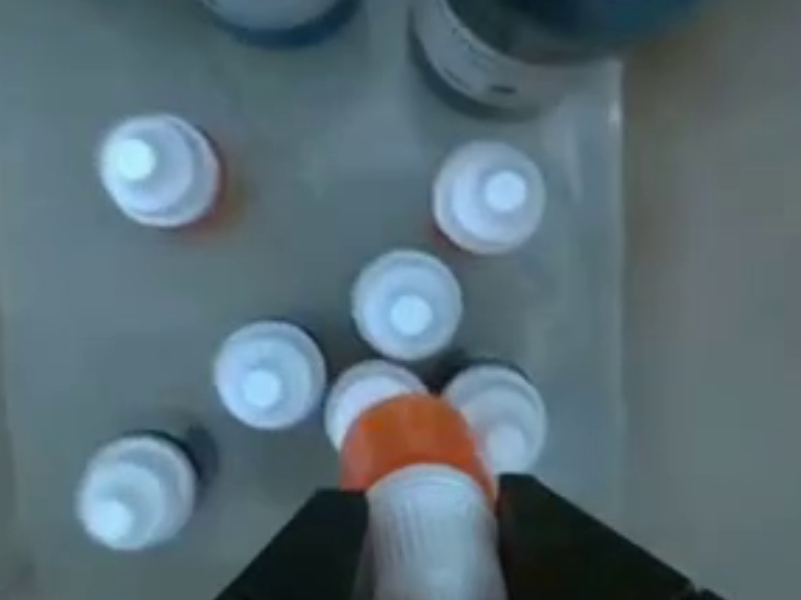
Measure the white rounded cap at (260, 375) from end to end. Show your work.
Physical size: about 1.7 cm
Edges: (216, 375), (325, 375)
Size in the image = 325 - 216 = 109 px
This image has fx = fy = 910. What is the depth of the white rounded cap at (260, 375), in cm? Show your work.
Depth = focal length * physical size / size in the image = 910 * 1.7 / 109 = 14.2 cm
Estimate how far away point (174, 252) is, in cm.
17.6
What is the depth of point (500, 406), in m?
0.152
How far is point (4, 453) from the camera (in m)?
0.178
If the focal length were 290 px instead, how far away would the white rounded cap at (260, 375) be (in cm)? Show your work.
Depth = focal length * physical size / size in the image = 290 * 1.7 / 109 = 4.5 cm
